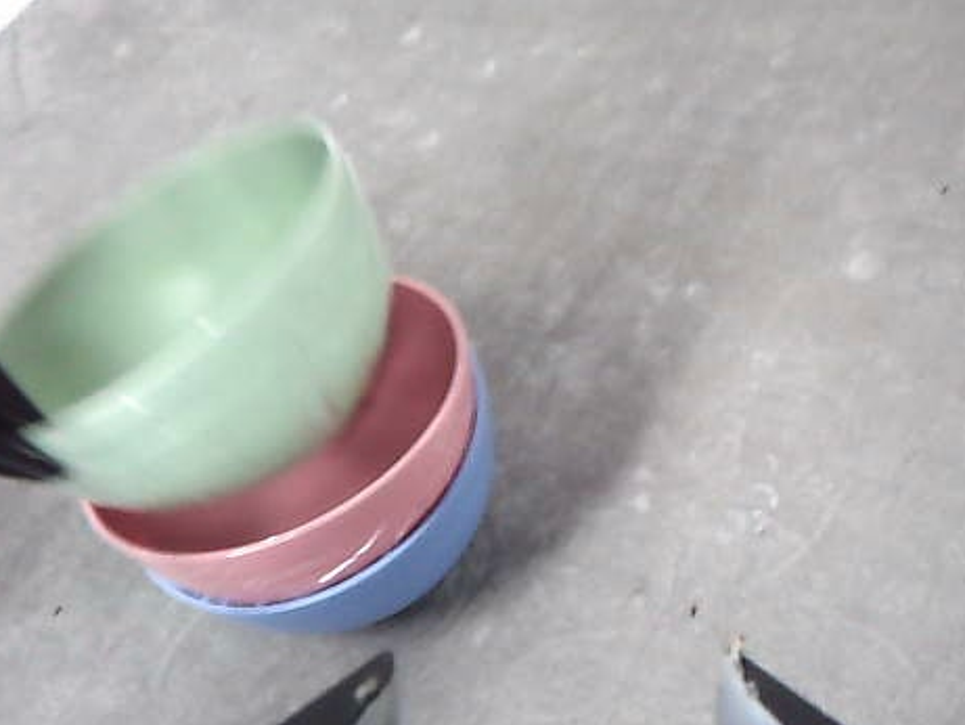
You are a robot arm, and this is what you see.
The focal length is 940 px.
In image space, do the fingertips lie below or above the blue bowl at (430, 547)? Below
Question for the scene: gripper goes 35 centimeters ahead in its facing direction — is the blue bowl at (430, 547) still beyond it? No
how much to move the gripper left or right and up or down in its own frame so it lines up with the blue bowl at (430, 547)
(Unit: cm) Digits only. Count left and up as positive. (4.5, -6.4)
